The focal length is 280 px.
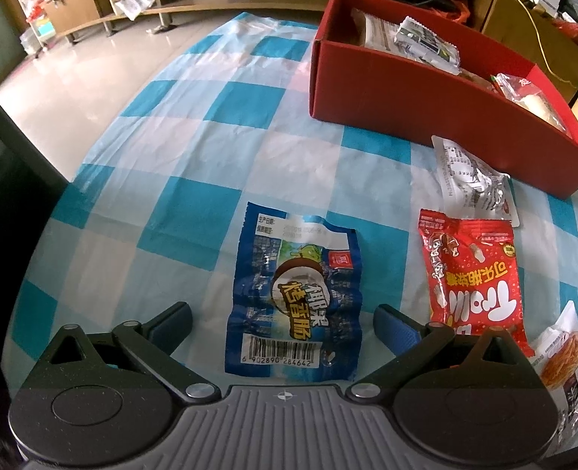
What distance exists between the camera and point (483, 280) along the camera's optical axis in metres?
0.141

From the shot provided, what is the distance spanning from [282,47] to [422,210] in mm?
232

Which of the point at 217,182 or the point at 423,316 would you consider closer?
the point at 423,316

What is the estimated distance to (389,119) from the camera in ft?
0.614

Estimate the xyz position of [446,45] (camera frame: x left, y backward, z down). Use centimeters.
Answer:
(-14.3, -18.0, -17.3)

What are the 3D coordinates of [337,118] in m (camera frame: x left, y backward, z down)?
(-0.037, -0.200, -0.089)

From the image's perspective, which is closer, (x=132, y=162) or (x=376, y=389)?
(x=376, y=389)

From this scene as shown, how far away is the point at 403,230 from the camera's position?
0.555 feet

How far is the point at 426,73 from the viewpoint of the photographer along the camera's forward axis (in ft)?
0.470

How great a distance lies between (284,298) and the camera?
0.472 feet

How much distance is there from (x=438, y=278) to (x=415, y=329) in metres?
0.057

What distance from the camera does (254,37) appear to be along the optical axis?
27.2 centimetres

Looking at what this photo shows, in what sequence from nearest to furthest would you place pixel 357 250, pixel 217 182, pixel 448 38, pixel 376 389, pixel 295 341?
pixel 376 389
pixel 295 341
pixel 357 250
pixel 217 182
pixel 448 38

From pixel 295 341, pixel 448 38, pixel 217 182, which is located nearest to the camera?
pixel 295 341

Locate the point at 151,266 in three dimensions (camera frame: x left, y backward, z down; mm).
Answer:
(84, -158, 19)

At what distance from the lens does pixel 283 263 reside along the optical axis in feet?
0.496

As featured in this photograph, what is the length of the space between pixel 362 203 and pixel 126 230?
0.157 m

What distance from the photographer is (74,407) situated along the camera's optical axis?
41 mm

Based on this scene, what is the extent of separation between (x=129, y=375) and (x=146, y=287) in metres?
0.104

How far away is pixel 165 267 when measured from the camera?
0.158m

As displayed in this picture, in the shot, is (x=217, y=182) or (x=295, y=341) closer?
(x=295, y=341)

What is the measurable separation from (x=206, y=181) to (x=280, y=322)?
0.104 m

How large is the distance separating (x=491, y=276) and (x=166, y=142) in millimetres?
247
